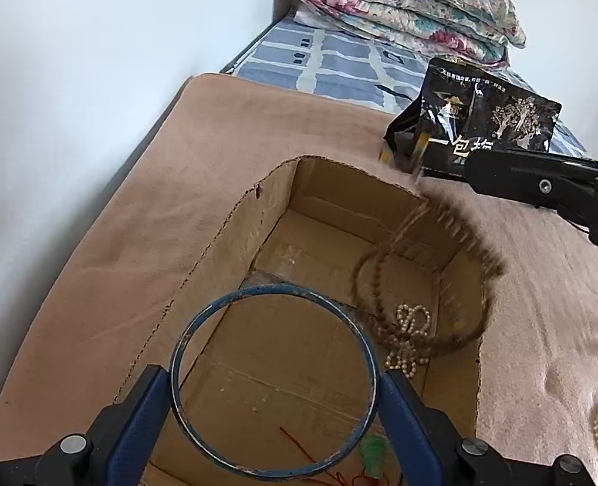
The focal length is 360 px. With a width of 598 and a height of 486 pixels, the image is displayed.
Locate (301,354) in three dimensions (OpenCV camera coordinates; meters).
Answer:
(0.002, 0.075, 0.237)

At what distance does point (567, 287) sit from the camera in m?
0.351

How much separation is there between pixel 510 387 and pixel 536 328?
8.5cm

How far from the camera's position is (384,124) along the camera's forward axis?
496 mm

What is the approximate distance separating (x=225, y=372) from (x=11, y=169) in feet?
0.690

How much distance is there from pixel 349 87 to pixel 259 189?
456 mm

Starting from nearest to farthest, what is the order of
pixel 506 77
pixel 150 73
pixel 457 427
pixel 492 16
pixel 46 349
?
pixel 457 427 → pixel 46 349 → pixel 150 73 → pixel 492 16 → pixel 506 77

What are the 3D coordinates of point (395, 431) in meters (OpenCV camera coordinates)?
(0.029, 0.053, 0.091)

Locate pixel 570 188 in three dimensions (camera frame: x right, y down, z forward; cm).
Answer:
(9.6, -2.2, 10.0)

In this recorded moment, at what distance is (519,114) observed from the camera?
1.271 feet

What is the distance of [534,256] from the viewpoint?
0.375 meters

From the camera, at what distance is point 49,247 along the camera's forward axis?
254mm

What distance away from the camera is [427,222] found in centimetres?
29.0

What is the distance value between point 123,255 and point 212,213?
0.089 metres

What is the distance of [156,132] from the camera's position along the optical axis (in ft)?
1.395

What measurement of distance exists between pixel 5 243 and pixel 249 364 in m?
0.200

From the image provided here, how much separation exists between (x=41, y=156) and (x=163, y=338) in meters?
0.183

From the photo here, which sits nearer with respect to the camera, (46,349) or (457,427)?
(457,427)

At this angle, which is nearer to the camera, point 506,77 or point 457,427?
point 457,427

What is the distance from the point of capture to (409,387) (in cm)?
9.8

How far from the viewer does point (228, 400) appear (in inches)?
8.08

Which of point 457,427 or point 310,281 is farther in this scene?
point 310,281

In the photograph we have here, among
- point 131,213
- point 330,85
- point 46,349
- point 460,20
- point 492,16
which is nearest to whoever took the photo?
point 46,349
